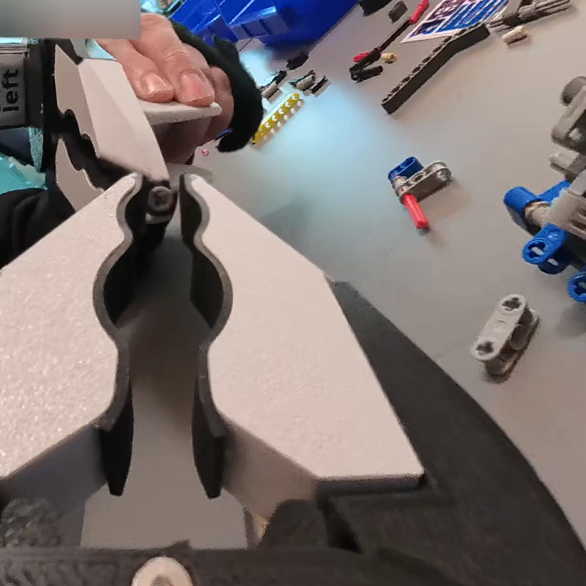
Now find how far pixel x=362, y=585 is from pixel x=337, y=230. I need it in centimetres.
~22.4 cm
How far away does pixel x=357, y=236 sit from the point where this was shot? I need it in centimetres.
~26.1 cm
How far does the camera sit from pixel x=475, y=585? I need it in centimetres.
~6.4 cm
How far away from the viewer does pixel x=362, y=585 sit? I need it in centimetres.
~5.7 cm
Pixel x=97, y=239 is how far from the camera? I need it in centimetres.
~9.8 cm
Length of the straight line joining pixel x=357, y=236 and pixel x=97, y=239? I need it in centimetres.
~17.6 cm
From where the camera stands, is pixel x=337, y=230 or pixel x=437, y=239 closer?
Pixel x=437, y=239
